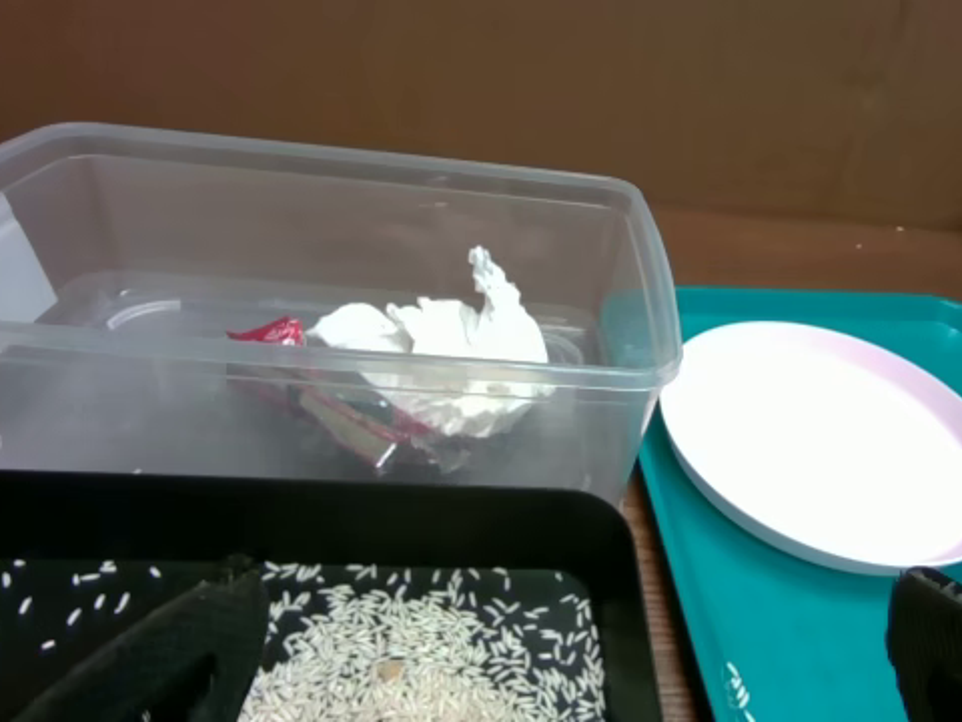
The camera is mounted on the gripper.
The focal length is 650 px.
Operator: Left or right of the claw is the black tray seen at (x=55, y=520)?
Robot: left
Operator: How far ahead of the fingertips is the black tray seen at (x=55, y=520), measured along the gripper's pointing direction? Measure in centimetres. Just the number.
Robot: 12.1
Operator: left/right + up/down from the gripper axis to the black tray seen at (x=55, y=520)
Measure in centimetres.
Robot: left: 19.8 / down: 8.8
